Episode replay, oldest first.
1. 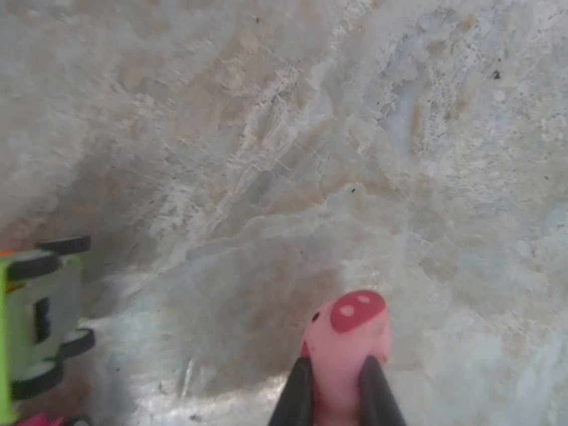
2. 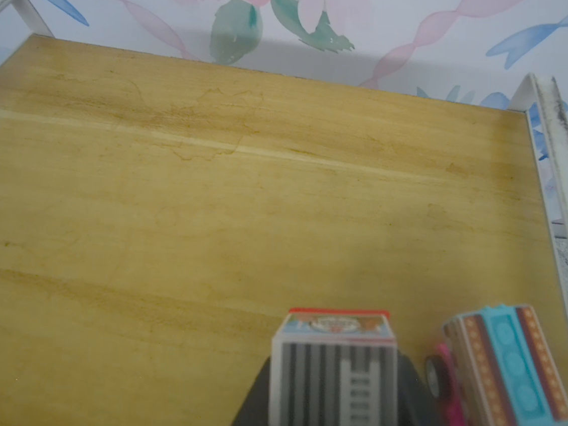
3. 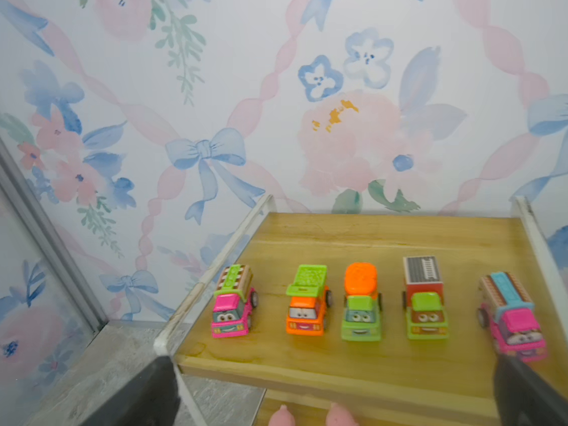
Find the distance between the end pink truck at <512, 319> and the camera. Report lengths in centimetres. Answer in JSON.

{"answer_cm": 20.7}

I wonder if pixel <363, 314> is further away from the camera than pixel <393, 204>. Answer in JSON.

{"answer": false}

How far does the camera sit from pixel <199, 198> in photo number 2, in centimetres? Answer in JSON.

{"answer_cm": 15.9}

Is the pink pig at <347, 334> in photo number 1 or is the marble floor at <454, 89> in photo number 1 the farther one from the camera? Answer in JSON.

{"answer": "marble floor"}

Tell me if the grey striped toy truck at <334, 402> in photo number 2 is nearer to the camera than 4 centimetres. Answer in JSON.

{"answer": false}

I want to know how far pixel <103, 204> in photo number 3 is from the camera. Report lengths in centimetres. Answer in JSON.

{"answer_cm": 71.6}

